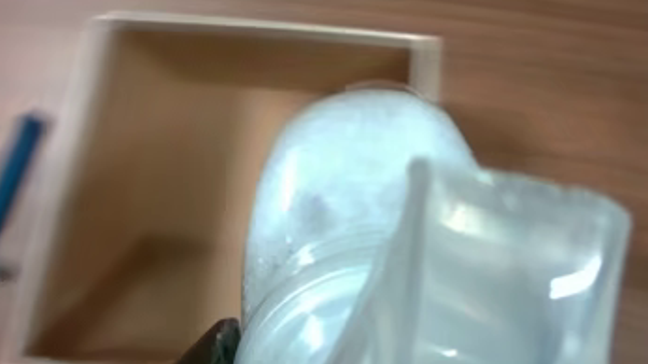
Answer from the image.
Straight-line distance, the surface at (211,228) to the surface at (533,157), in mm? Leave out the unit. Answer: 215
Checking: how far is the surface at (533,157) from my camera right now, in mm? Leave out the unit. Answer: 380
Check whether the surface at (211,228) lies at a greater depth than the surface at (94,288). True or false? Answer: True.
